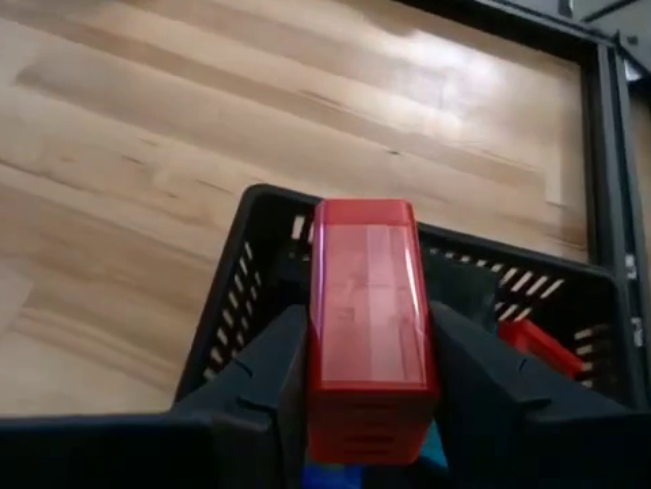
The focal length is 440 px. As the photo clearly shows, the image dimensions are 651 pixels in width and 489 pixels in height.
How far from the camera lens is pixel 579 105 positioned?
0.999 feet

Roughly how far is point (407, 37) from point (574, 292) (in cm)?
21.5

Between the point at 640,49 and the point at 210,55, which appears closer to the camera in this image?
the point at 210,55

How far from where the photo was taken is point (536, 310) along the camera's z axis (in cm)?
19.1

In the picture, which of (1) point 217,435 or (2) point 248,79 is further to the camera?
(2) point 248,79

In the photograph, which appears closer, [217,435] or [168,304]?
[217,435]

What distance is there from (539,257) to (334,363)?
11.9 centimetres

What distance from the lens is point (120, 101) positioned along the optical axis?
0.242 m

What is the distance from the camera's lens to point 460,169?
259 millimetres

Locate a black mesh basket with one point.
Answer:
(239, 294)

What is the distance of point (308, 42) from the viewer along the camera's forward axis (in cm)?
28.9

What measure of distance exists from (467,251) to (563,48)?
9.52 inches

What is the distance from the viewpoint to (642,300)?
21.0 cm

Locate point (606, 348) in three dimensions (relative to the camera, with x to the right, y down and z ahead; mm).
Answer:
(109, 40, 168)

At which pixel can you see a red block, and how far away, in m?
(365, 319), 0.093 m

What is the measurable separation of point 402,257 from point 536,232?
0.571ft

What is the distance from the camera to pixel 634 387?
15.4cm

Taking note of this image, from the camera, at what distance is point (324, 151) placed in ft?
0.816

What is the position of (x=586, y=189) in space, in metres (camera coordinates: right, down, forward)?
(0.161, -0.034, 0.266)
